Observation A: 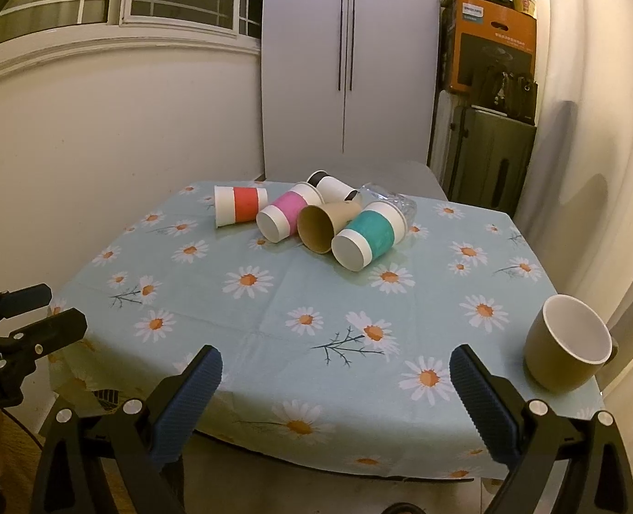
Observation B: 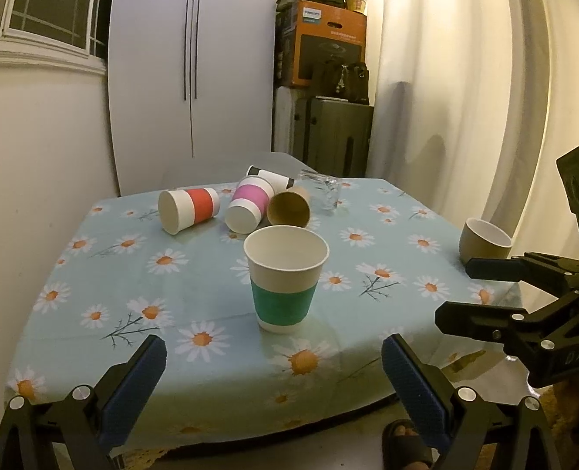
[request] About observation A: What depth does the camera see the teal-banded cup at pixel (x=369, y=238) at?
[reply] It's 34.8 centimetres away.
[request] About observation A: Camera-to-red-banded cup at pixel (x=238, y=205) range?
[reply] Depth: 45.2 centimetres.
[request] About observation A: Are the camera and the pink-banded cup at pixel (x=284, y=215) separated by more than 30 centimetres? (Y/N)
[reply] Y
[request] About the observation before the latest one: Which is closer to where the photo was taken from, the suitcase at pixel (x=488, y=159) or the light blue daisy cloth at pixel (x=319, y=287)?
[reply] It looks like the light blue daisy cloth is nearer.
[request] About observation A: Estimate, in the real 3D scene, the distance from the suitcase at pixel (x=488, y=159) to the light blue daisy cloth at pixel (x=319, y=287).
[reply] Best guess: 102.3 centimetres.
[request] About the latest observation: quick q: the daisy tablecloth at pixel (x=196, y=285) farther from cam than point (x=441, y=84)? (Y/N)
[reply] N
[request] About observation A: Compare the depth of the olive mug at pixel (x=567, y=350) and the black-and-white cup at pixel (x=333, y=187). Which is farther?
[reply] It would be the black-and-white cup.
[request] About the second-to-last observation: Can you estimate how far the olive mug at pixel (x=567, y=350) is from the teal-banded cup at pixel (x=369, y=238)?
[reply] It's about 26.0 centimetres.
